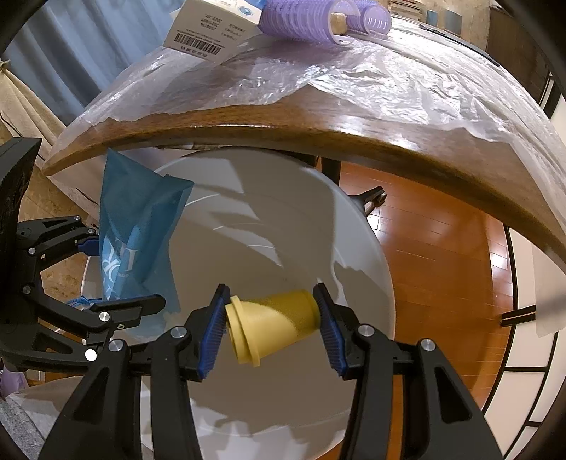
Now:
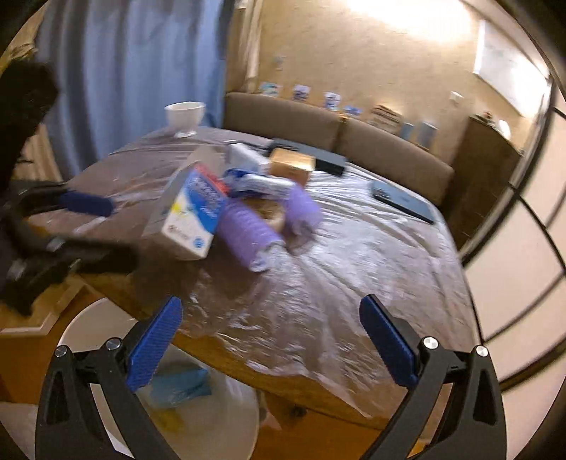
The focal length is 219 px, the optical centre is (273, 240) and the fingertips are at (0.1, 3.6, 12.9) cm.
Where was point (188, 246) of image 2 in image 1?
[233, 11]
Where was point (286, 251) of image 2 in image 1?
[365, 41]
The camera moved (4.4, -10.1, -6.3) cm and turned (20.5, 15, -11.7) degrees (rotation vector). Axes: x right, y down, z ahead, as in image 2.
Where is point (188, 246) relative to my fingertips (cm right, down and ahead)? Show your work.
Same point in image 1: (233, 11)
Lens distortion: too large to triangulate
Estimated depth ≈ 15.5 cm
Right of the camera ≈ -6.4 cm
Down from the camera ≈ 0.5 cm
Offset = (right, down, depth) - fingertips = (-6.4, 0.5, 15.5) - (0.1, 3.6, 12.9) = (-6.5, -3.1, 2.6) cm
Would closing now pinch that exact spot? no
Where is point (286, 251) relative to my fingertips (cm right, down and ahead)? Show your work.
Same point in image 1: (365, 41)
Lens distortion: too large to triangulate
Estimated depth ≈ 22.5 cm
Right of the camera ≈ 1.2 cm
Down from the camera ≈ 1.2 cm
Offset = (right, down, depth) - fingertips = (1.2, 1.2, 22.5) - (0.1, 3.6, 12.9) = (1.1, -2.4, 9.6) cm
Would closing now pinch that exact spot? no
